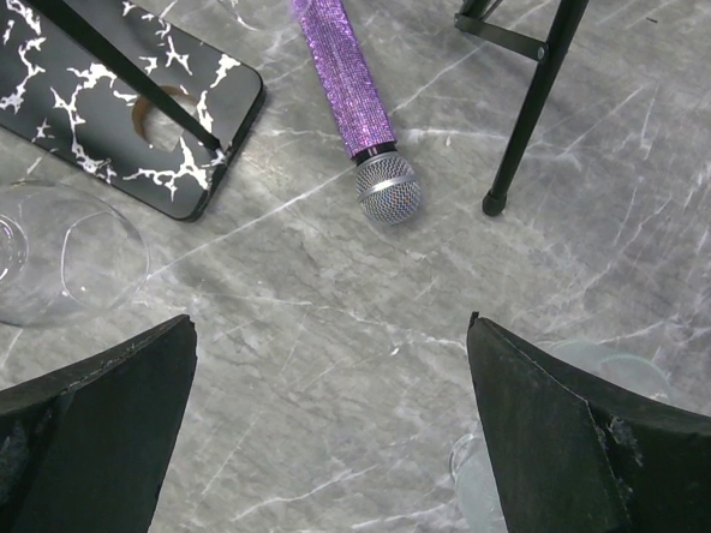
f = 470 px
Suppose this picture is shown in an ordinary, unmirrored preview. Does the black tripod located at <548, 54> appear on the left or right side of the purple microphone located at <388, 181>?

right

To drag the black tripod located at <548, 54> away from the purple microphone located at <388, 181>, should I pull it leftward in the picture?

no

